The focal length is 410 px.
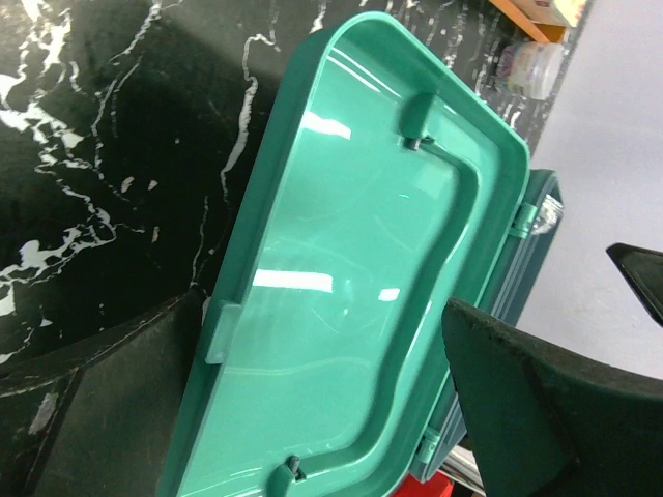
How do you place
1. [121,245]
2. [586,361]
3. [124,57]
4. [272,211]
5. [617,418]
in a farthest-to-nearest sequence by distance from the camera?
[121,245], [124,57], [272,211], [586,361], [617,418]

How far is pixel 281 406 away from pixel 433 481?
0.967m

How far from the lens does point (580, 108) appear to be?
795mm

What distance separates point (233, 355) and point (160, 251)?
0.071 metres

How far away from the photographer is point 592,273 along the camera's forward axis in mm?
794

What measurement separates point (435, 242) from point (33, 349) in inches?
7.59

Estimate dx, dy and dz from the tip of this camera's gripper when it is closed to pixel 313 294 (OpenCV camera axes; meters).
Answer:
(-0.003, 0.000, 0.026)

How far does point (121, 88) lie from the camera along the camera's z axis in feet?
0.506

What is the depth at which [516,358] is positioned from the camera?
0.090 metres

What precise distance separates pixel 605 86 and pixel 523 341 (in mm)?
902

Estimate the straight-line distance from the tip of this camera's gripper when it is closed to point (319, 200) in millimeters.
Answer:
40

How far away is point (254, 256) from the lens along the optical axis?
123mm

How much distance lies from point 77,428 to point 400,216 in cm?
15.5

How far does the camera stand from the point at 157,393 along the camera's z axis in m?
0.111

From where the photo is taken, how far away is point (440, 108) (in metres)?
0.174

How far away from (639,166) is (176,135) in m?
0.874

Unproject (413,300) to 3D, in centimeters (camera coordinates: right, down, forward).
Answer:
(4.9, 2.7, 22.3)

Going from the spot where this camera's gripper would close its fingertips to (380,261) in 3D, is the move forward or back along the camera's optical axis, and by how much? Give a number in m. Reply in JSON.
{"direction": "forward", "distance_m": 0.050}

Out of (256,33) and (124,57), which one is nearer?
(124,57)

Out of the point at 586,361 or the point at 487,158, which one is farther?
the point at 487,158

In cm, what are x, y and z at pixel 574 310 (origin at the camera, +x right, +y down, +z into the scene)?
(50.6, 11.9, 81.2)

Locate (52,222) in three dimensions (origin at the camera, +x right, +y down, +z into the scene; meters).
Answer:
(-0.102, -0.011, 0.151)

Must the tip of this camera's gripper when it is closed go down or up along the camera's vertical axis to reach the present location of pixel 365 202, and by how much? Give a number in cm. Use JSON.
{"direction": "up", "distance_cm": 4.0}

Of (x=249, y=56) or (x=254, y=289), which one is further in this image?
(x=249, y=56)

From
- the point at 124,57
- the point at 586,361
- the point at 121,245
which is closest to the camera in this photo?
the point at 586,361

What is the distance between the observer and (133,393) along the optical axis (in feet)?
0.318

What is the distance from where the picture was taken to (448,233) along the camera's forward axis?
221 millimetres
